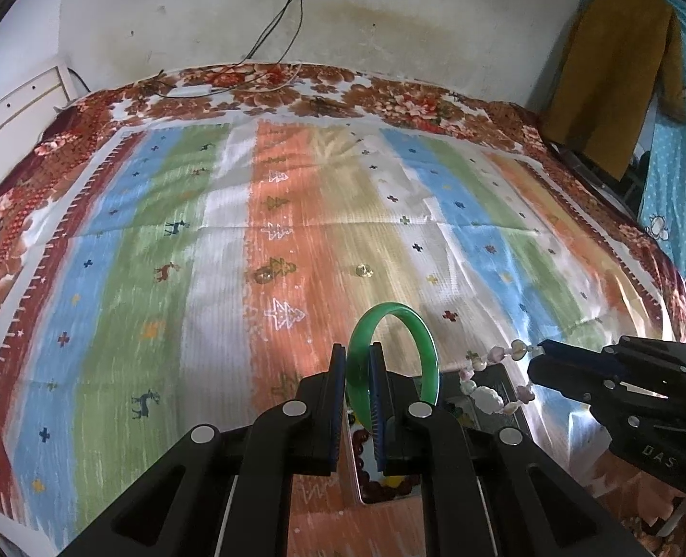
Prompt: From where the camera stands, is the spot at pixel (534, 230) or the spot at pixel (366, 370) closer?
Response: The spot at pixel (366, 370)

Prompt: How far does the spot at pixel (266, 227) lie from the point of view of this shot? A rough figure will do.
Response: ~0.39 m

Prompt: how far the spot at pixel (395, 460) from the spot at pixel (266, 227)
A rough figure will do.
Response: ~0.37 m

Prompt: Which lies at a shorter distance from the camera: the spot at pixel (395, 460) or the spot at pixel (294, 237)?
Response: The spot at pixel (395, 460)

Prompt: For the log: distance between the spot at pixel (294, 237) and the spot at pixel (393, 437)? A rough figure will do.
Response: ~0.34 m

